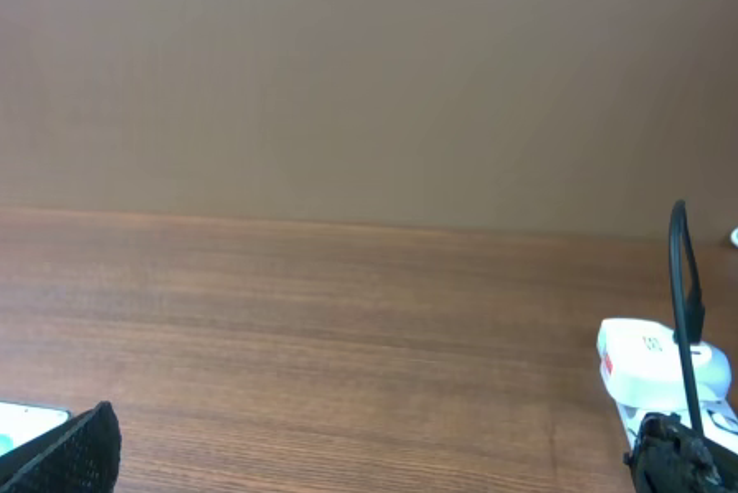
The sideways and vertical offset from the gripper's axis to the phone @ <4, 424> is 24.2 cm left and 17.8 cm down.
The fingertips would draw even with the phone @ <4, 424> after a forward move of 18.8 cm.
